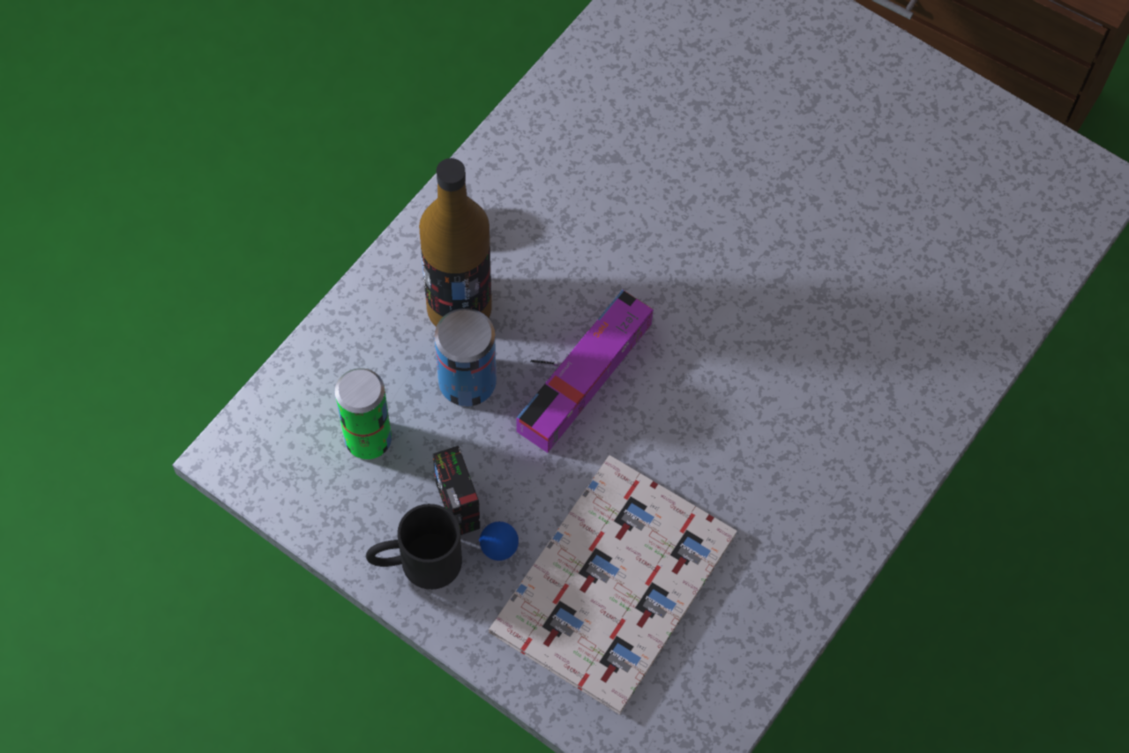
(1) does the book at pixel (x=613, y=584) exceed 1 m in distance from the camera
A: Yes
B: No
Solution: A
(2) the depth at the can at pixel (x=363, y=413)?
A: 3.46 m
B: 2.09 m
Solution: B
(3) From this vantage point, how far off is the box at pixel (x=457, y=488)?
A: 6.56 m
B: 3.72 m
C: 11.58 m
D: 2.11 m
Solution: D
(4) Find the depth of the bottle at pixel (x=455, y=247).
A: 2.10 m
B: 4.32 m
C: 8.87 m
Solution: A
(5) Range to the surface at (x=309, y=274)?
A: 3.02 m
B: 1.48 m
Solution: A
(6) what depth is the surface at (x=661, y=591) at
A: 2.13 m
B: 3.62 m
Solution: A
